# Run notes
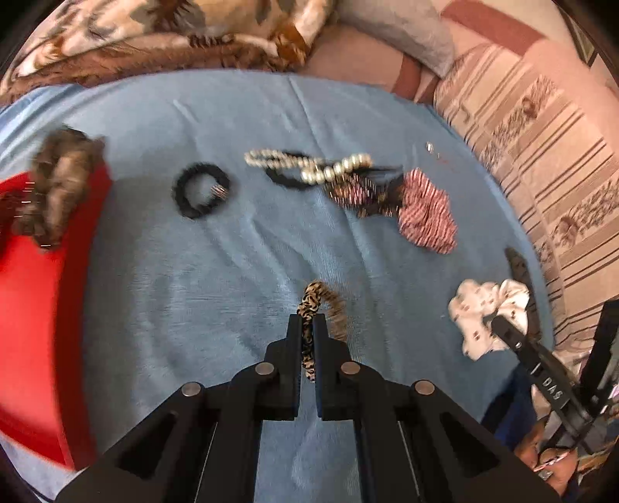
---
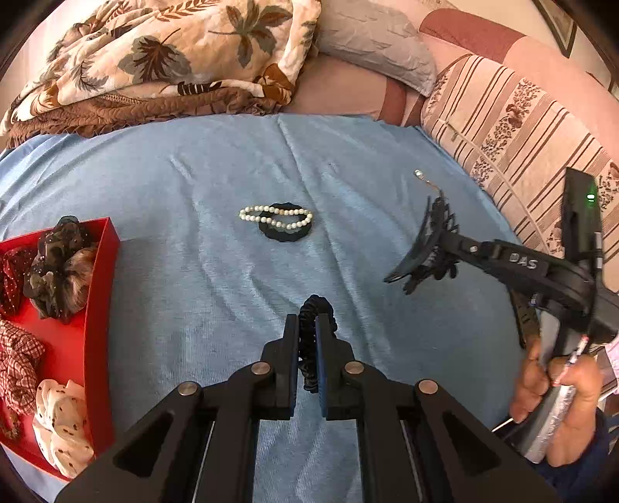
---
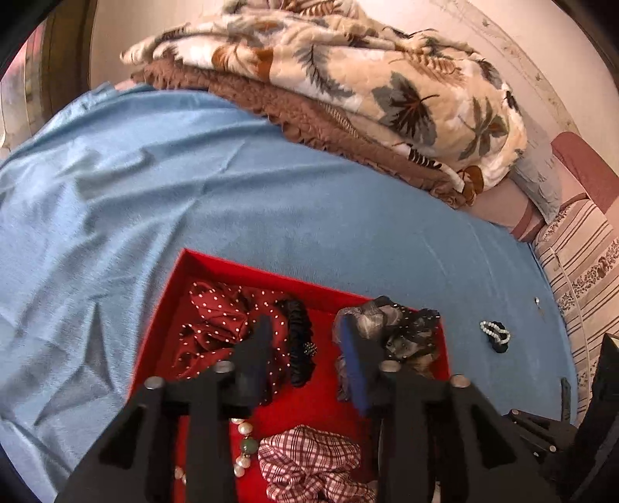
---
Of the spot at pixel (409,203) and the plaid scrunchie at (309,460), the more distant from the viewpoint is the spot at pixel (409,203).
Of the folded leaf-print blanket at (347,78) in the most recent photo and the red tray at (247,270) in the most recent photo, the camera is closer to the red tray.
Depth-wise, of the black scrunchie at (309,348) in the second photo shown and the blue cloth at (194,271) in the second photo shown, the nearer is the black scrunchie.
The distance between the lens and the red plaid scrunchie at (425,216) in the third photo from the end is 22.1 cm.
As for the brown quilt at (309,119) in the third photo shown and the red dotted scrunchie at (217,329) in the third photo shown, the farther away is the brown quilt.
